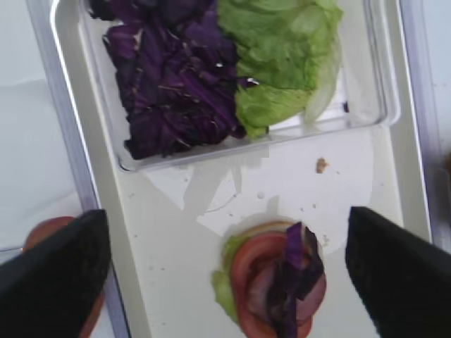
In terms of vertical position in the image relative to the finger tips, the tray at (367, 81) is further up.
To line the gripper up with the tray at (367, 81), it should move 103 mm right and 26 mm up.
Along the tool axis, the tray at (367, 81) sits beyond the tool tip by 151 mm.
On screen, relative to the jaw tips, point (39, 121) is higher.
